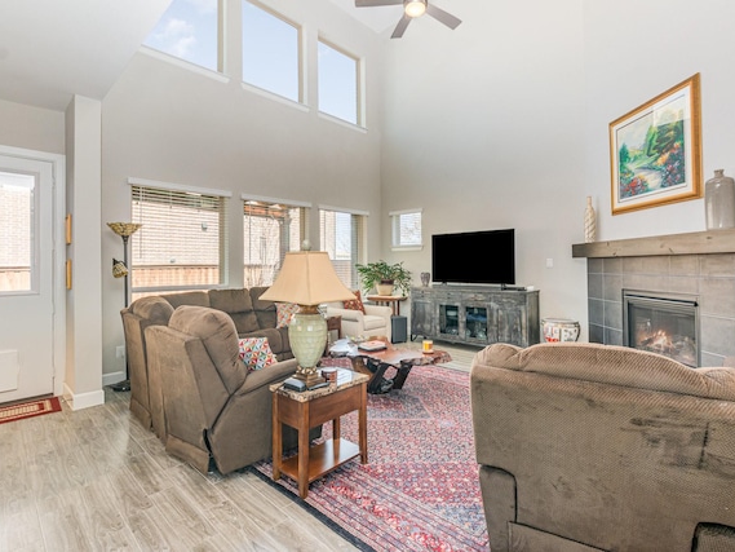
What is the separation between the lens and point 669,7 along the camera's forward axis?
3242 mm

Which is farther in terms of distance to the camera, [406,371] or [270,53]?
[270,53]

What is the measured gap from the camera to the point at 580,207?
4824 mm

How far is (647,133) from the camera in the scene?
355 centimetres

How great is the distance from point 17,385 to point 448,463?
152 inches

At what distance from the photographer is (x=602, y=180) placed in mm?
4320

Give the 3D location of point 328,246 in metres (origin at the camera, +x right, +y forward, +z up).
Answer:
(-0.66, 6.38, 0.50)

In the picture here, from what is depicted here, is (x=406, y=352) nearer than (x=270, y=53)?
Yes

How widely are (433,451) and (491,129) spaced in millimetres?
4877

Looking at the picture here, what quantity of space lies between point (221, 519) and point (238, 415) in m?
0.52

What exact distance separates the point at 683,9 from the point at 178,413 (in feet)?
16.1

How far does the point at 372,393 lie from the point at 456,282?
2.70 metres

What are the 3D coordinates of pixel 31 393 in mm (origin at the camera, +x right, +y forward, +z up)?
(-3140, 3530, -1098)

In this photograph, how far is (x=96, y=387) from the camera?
135 inches

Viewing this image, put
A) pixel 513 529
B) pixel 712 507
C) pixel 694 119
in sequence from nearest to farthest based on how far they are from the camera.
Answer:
pixel 712 507 < pixel 513 529 < pixel 694 119

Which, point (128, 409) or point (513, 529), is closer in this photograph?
point (513, 529)

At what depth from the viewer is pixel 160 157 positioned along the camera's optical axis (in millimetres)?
4406

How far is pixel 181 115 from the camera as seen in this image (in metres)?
4.59

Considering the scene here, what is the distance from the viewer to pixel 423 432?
9.30ft

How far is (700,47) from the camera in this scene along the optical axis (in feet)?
9.66

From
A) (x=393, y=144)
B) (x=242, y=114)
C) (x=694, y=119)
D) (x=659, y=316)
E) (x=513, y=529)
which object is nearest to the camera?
(x=513, y=529)

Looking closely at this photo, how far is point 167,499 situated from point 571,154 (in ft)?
18.0

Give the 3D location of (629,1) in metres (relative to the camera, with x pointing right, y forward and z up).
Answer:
(2.58, 3.71, 2.70)
